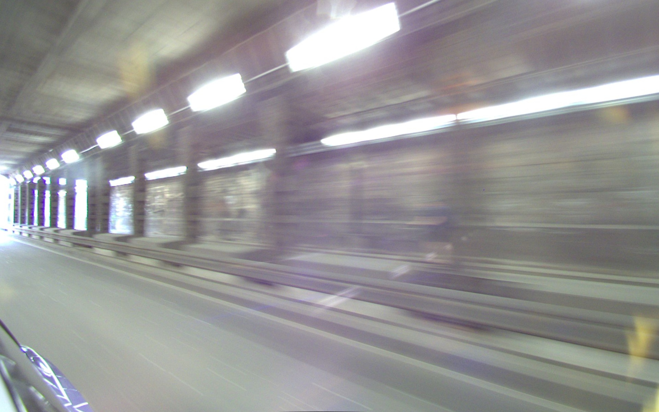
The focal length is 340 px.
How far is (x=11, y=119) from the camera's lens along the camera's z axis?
1172 cm

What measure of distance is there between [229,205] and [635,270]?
16066 mm

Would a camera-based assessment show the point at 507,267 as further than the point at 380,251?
No

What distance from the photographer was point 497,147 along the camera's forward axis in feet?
31.5

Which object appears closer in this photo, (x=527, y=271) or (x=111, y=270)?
(x=527, y=271)

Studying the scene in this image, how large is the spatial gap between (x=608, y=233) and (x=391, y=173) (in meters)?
6.04

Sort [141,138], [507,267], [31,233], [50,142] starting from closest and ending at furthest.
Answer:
[507,267], [141,138], [50,142], [31,233]

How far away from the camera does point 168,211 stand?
2311 centimetres

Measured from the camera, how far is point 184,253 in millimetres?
7753

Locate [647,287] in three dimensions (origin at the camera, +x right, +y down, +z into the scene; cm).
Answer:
(672, 167, 712)

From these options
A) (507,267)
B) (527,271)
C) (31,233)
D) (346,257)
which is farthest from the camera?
(31,233)

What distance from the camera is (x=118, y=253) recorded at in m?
10.4

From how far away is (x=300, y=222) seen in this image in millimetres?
14649

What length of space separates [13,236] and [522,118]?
32.1m

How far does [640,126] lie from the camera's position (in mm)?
7639

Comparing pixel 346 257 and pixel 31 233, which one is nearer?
pixel 346 257

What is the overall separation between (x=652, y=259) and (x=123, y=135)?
48.8 ft

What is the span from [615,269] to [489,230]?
2792 mm

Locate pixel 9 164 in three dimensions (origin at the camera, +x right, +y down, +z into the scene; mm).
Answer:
(-19724, -2472, 21473)

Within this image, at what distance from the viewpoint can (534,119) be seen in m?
8.86

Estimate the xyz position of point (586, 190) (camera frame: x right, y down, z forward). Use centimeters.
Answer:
(627, -34, 819)

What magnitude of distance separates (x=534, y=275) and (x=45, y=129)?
17154mm

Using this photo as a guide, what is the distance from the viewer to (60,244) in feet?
51.5
